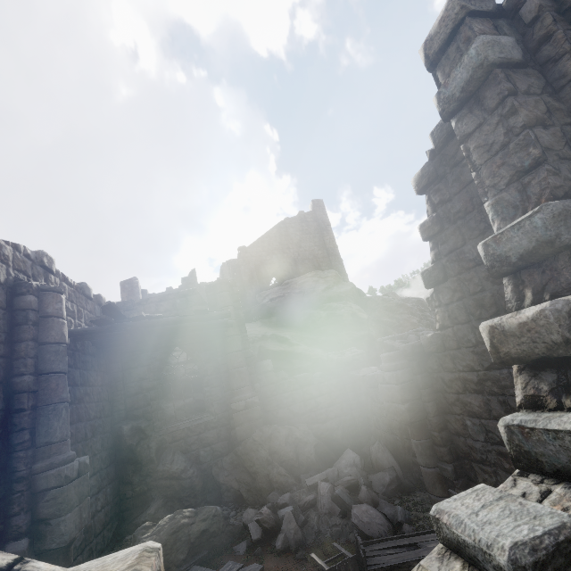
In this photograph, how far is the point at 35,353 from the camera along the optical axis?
584cm

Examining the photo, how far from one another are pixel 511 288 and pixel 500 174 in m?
1.44

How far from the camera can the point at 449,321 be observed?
20.4ft

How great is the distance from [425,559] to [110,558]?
7.88 ft

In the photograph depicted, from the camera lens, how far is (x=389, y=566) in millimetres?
4832

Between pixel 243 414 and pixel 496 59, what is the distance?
35.2 feet

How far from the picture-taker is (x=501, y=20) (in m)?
3.91

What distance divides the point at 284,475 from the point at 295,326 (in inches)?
415

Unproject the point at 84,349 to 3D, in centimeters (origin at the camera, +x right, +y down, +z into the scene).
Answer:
(-608, 193, 863)

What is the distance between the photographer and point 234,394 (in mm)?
10625

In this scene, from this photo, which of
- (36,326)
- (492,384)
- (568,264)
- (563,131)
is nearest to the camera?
(568,264)

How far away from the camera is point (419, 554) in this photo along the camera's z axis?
509 cm

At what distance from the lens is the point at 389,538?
18.6 ft

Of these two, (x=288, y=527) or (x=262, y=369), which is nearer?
(x=288, y=527)

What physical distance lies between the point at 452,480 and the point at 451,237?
17.7 ft

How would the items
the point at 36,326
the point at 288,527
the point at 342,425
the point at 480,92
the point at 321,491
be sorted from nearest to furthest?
1. the point at 480,92
2. the point at 36,326
3. the point at 288,527
4. the point at 321,491
5. the point at 342,425

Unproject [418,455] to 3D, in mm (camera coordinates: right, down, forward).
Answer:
(3314, 4223, 7094)

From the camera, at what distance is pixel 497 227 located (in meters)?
3.61

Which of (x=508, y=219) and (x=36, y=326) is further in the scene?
(x=36, y=326)

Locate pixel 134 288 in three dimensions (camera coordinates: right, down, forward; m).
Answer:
(-12.31, 0.25, 23.23)

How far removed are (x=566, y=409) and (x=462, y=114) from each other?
378 centimetres

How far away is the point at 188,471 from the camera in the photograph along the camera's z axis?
9.57 m

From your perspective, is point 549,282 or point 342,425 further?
point 342,425
